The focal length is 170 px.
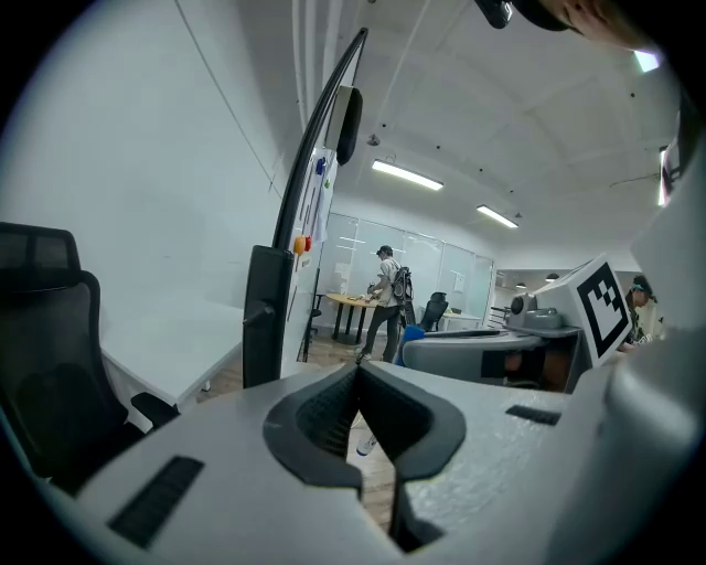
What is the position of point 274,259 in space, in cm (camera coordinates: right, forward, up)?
(-6.9, 13.6, 1.9)

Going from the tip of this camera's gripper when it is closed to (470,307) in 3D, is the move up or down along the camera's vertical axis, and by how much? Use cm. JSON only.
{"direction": "down", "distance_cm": 65.9}

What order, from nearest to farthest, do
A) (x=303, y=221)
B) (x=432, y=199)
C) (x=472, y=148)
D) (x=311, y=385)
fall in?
(x=311, y=385) < (x=303, y=221) < (x=472, y=148) < (x=432, y=199)

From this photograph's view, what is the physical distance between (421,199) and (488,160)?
1.71m

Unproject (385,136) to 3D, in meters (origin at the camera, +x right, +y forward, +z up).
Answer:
(0.595, 2.528, 2.739)

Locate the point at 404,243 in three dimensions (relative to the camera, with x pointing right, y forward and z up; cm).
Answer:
(114.5, 365.1, 86.6)

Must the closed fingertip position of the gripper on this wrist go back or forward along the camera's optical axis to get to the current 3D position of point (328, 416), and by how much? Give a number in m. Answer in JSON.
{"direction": "back", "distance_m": 0.037}

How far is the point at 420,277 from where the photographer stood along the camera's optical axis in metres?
3.74

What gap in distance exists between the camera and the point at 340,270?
136.69 inches

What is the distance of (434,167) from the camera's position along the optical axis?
2.97 m

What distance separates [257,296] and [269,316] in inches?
0.89

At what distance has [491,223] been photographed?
392.8 cm

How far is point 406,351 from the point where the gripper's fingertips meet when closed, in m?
0.04

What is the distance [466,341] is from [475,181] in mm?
4647

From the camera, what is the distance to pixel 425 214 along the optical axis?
3672 mm

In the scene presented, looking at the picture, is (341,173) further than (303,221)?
Yes

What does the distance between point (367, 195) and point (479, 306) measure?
4.17 meters

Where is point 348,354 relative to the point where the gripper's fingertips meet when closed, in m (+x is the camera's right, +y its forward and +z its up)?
(-0.100, 2.365, -1.097)

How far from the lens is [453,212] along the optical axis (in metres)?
3.75

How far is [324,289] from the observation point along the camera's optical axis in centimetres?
342.3

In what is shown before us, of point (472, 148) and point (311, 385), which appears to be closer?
point (311, 385)

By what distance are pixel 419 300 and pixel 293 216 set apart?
396.3cm

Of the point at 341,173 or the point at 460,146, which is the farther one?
the point at 341,173

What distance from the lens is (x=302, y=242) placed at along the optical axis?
0.21 meters

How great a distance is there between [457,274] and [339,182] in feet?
11.87

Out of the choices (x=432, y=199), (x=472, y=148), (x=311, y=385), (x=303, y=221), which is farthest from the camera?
(x=432, y=199)

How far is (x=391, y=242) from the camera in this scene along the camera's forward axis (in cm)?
361.2
